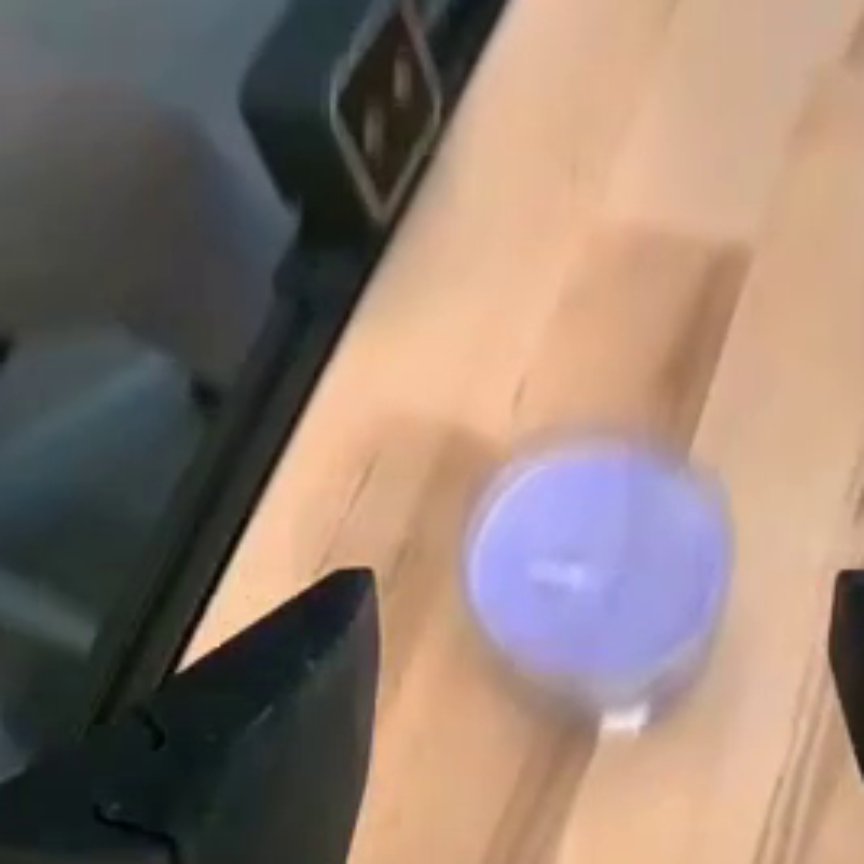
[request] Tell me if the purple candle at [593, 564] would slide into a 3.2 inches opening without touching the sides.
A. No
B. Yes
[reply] B
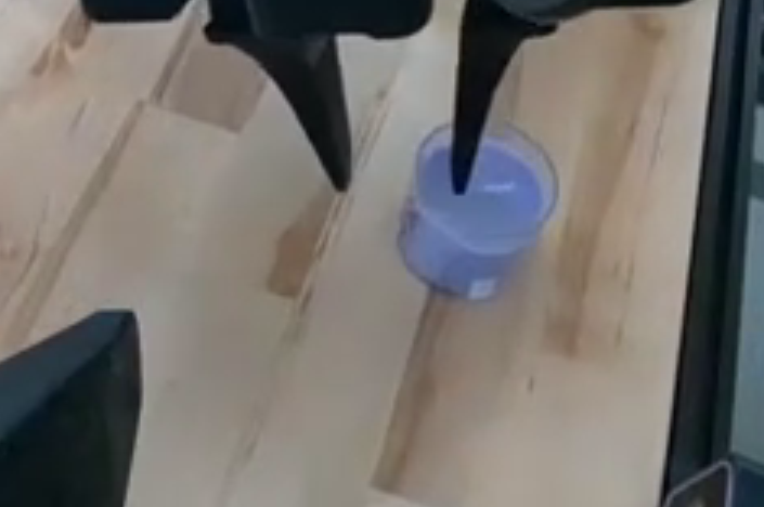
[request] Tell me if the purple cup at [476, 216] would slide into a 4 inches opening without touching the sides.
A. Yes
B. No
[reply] A
